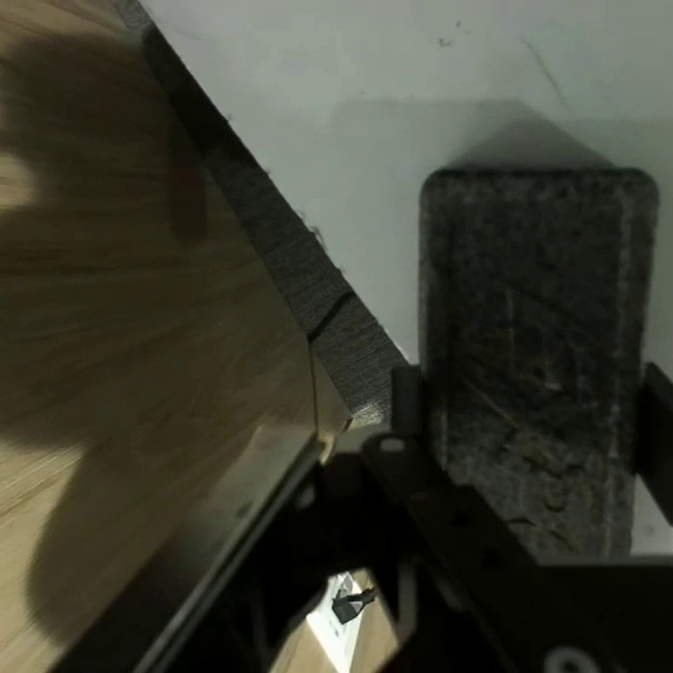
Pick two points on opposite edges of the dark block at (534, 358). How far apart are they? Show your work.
True size: about 4.8 cm
Edge pixels: (419, 349), (640, 367)
Apparent size = sqrt((640 - 419)^2 + (367 - 349)^2) = 222 px
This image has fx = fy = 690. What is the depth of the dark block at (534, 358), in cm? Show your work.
Depth = focal length * true size / apparent size = 690 * 4.8 / 222 = 14.9 cm
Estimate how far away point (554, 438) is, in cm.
15.2
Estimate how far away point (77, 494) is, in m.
0.440
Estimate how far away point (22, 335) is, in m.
0.463
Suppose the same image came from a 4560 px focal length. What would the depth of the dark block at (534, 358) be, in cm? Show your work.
Depth = focal length * true size / apparent size = 4560 * 4.8 / 222 = 98.6 cm
